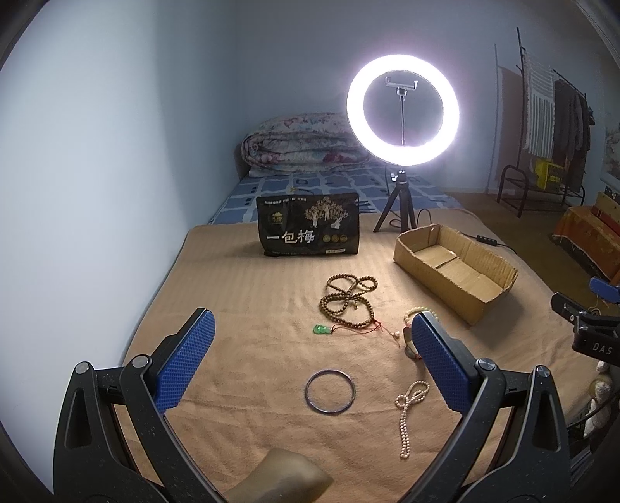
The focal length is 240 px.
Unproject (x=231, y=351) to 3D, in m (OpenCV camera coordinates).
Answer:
(-0.130, 0.175, 0.345)

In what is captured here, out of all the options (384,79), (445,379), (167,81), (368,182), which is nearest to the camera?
(445,379)

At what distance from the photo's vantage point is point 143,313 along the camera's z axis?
16.39 inches

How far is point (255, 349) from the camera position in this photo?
1.157 ft

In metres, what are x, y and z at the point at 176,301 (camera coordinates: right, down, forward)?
(-0.288, 0.121, 0.442)

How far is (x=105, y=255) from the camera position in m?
0.320

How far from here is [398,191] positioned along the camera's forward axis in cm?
55.2

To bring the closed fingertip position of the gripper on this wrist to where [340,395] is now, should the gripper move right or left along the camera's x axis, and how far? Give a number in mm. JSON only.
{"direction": "right", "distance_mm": 41}

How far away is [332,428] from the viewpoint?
0.779 feet

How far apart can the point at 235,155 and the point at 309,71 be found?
83.2 cm

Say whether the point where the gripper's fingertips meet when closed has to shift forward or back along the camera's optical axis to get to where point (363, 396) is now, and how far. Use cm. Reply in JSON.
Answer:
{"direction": "forward", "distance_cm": 14.5}

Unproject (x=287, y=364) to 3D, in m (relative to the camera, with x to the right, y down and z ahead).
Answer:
(-0.035, 0.181, 0.328)

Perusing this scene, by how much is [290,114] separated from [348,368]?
1647 mm

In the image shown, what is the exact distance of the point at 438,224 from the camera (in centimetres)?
55.0

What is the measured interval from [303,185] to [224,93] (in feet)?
2.099

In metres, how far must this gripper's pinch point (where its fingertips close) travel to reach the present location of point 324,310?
0.296

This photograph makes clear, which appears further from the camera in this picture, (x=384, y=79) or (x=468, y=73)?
(x=468, y=73)

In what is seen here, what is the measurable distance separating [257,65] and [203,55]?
0.799 m

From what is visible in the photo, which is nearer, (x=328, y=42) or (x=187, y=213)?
(x=187, y=213)

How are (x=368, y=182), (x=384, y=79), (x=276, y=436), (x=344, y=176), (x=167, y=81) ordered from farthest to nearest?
(x=344, y=176), (x=368, y=182), (x=167, y=81), (x=384, y=79), (x=276, y=436)

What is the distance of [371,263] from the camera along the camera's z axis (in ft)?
1.750

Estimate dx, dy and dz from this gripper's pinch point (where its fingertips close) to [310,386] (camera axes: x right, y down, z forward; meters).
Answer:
(-0.001, 0.166, 0.165)

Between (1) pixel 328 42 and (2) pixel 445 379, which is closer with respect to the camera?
(2) pixel 445 379

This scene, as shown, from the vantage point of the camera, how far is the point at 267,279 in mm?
503

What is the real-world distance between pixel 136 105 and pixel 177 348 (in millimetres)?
589

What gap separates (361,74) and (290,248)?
1.414 ft

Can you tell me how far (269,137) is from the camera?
1.141m
